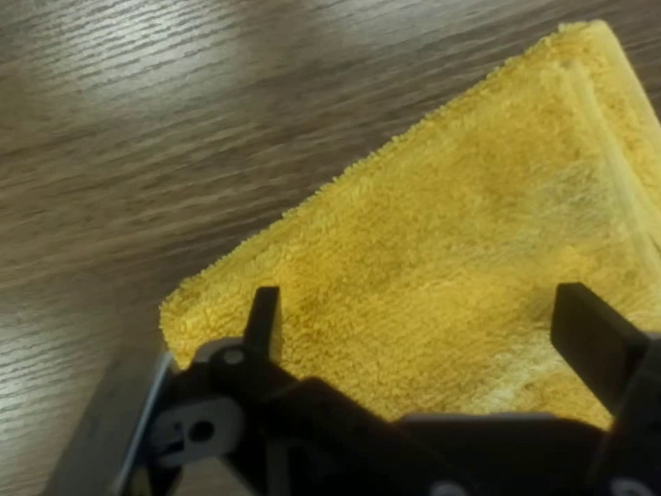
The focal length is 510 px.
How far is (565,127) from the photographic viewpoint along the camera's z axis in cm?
16.5

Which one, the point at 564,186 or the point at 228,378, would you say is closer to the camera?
the point at 228,378

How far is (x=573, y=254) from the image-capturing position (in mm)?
172

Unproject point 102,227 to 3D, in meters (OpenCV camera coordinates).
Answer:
(-0.080, -0.007, 0.178)

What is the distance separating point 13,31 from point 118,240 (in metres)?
0.07

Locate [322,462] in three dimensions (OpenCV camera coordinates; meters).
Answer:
(-0.001, 0.036, 0.084)

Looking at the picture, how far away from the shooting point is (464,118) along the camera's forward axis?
0.17m

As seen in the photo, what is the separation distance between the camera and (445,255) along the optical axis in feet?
0.57

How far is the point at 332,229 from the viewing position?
17.5cm

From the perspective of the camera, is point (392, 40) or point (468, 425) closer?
point (468, 425)

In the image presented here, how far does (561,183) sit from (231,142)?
0.11 meters

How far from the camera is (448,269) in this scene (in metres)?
0.17

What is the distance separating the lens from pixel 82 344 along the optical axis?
187 mm

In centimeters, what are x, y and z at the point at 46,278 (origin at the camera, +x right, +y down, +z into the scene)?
(-10.2, 1.1, 18.2)

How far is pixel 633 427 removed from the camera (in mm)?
82

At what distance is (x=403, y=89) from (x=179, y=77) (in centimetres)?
7.5

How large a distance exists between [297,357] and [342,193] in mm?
60

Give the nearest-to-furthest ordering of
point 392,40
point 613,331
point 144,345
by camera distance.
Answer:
point 613,331 → point 392,40 → point 144,345

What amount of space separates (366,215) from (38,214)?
11.4 cm

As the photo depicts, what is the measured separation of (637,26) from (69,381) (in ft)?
0.77

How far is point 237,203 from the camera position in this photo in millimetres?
177

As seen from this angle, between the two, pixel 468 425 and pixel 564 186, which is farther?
pixel 564 186

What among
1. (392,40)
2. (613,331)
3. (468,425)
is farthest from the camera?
(392,40)
